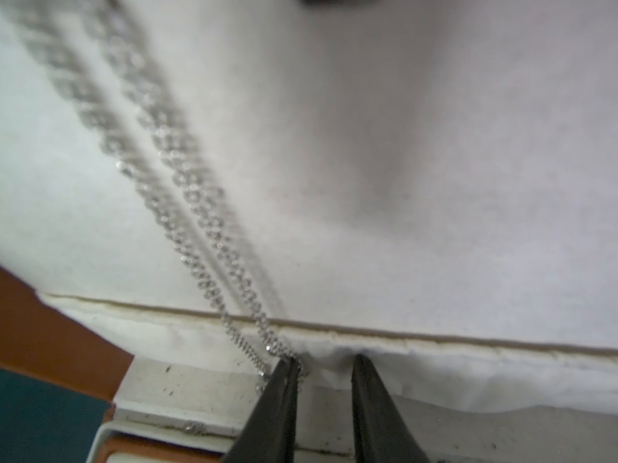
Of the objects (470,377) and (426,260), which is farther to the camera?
(470,377)

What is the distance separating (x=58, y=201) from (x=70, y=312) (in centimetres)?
6.2

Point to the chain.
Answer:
(204,217)

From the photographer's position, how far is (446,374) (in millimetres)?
89

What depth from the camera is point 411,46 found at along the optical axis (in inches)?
1.30

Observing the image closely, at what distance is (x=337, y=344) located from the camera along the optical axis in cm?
8.8

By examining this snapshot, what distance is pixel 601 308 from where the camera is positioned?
0.061 m

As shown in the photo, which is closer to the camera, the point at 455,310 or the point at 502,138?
the point at 502,138

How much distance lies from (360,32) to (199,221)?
49 millimetres

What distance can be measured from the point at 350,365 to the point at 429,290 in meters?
0.048

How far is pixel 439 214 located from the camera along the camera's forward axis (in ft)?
0.164

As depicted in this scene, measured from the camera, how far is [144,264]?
0.078 m

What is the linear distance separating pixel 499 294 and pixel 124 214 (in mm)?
94

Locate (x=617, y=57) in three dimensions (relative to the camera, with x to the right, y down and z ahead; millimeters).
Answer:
(39, -21, 31)

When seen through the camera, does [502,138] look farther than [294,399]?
No

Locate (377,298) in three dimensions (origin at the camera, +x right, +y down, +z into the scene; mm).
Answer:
(20, 18, 74)

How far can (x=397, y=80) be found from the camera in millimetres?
36

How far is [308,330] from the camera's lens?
0.295 ft
